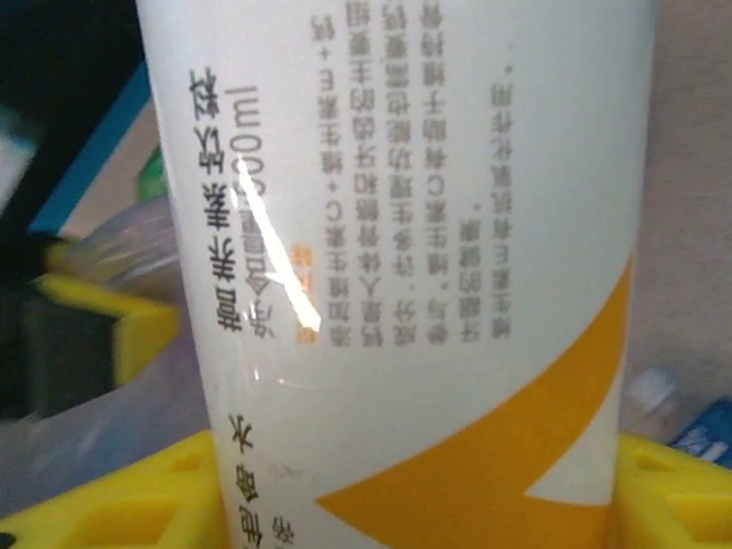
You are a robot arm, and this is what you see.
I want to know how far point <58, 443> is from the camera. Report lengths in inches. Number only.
12.0

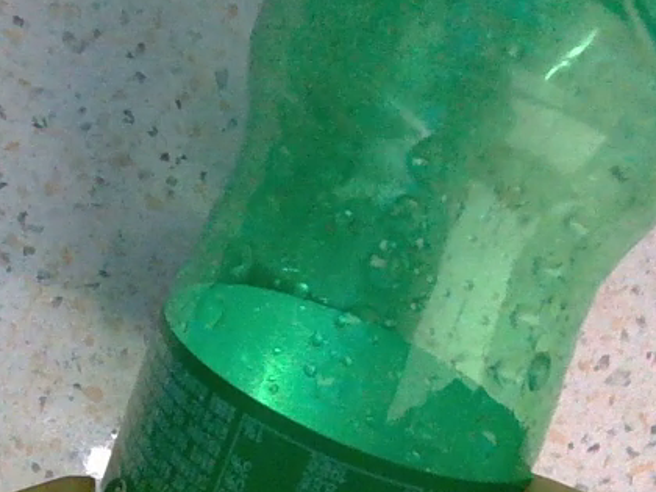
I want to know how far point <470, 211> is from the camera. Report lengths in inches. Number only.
3.3

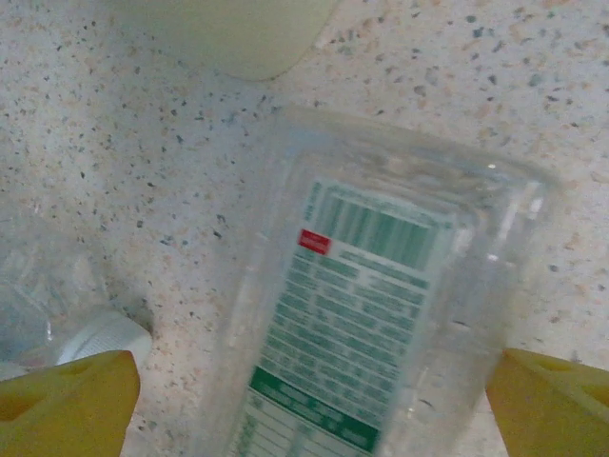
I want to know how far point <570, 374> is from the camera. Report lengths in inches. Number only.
3.0

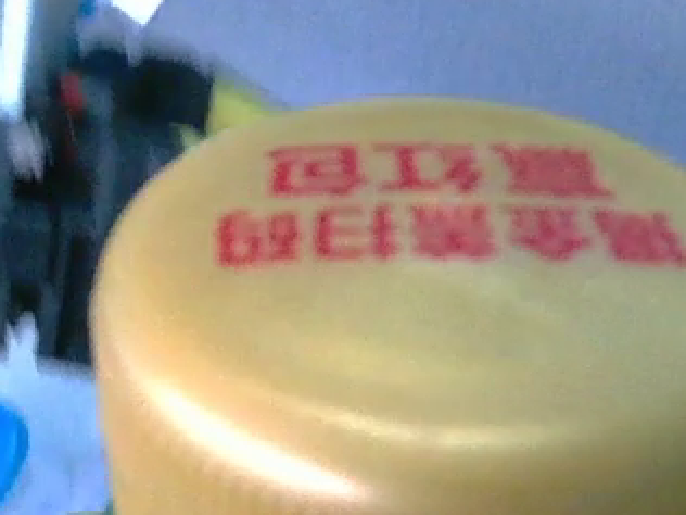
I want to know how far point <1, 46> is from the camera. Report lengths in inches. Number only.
8.5

